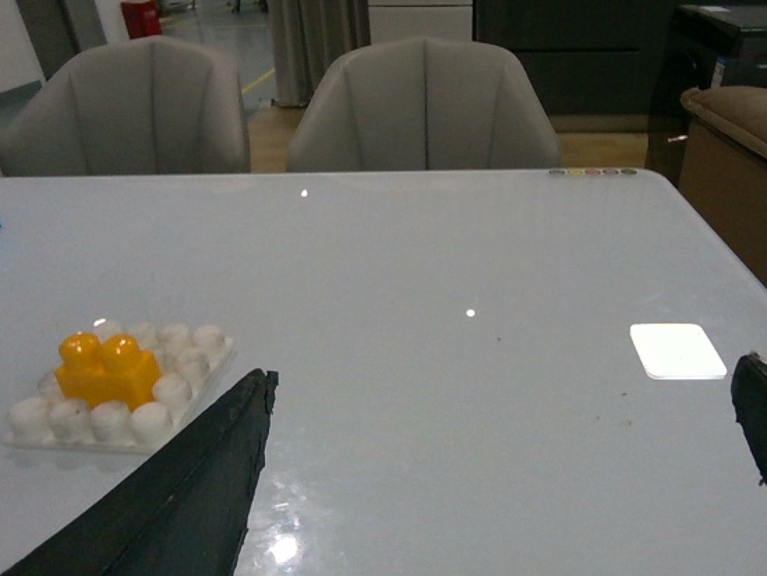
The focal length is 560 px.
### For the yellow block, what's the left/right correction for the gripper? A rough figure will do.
left 26 centimeters

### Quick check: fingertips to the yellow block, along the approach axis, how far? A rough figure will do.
roughly 23 centimeters

